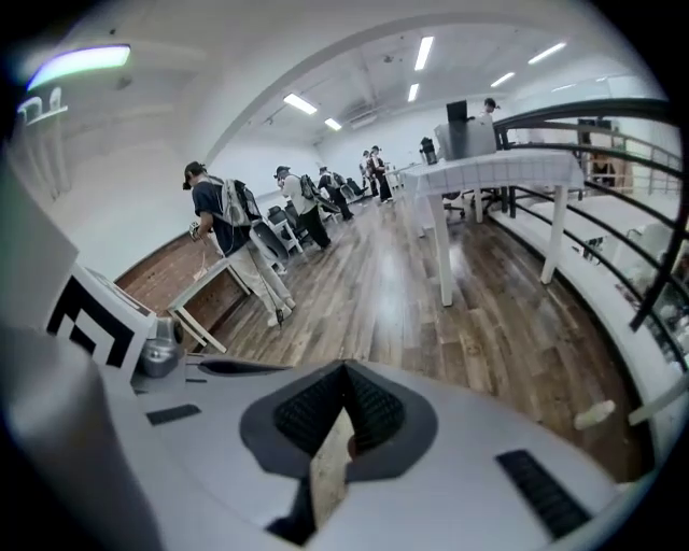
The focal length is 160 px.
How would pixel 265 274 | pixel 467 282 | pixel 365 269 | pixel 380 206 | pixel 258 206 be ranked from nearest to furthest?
pixel 467 282, pixel 265 274, pixel 365 269, pixel 258 206, pixel 380 206

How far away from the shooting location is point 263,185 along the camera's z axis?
9.946ft

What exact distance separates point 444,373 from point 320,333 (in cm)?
85.0

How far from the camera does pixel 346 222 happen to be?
374.7cm

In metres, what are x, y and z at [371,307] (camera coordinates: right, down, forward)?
(0.190, 0.215, 1.176)

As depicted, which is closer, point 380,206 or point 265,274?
point 265,274

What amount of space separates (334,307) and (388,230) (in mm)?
1466

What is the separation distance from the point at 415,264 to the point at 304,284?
1.278 metres

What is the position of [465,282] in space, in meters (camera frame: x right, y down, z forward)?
(0.809, 0.030, 0.958)

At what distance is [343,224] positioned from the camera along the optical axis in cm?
366.5

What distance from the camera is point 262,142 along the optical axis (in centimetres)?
296.5

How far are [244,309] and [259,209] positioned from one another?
2.088 m

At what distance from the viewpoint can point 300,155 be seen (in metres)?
4.248

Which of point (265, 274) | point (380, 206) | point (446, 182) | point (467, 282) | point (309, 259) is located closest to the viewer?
point (446, 182)

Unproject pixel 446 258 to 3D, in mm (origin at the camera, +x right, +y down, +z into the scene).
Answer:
(489, -94, 720)

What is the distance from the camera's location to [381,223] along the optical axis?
8.638ft

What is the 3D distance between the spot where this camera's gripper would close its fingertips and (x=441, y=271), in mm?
838

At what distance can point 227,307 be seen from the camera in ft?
7.126

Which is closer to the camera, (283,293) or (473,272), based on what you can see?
(473,272)

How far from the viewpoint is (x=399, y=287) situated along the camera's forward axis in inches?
47.60

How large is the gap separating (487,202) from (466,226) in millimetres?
622

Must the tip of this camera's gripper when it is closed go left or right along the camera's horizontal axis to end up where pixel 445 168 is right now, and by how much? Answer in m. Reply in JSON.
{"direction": "right", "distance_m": 0.381}

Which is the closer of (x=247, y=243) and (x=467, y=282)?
(x=467, y=282)

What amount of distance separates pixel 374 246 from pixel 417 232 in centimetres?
55.2

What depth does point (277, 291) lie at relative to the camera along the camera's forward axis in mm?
1493

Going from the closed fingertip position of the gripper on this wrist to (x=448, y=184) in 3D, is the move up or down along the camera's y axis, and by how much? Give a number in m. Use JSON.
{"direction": "up", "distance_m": 0.412}

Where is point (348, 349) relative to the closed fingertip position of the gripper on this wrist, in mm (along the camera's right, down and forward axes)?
(20, 387, 851)
